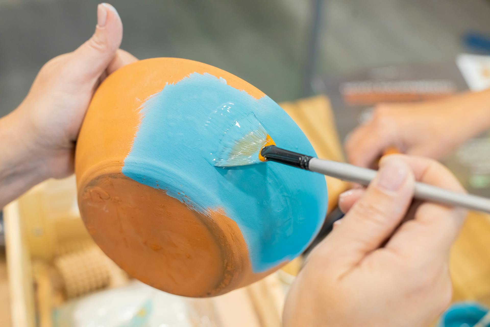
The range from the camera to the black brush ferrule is 35 cm.
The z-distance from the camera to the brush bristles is 35 cm.
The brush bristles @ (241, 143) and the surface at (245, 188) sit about 3 cm from each other.
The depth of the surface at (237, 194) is 36 cm.
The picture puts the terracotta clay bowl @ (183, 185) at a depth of 35 cm.
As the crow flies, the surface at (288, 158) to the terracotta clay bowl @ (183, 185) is 6 cm.
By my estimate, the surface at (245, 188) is 36 cm from the camera.
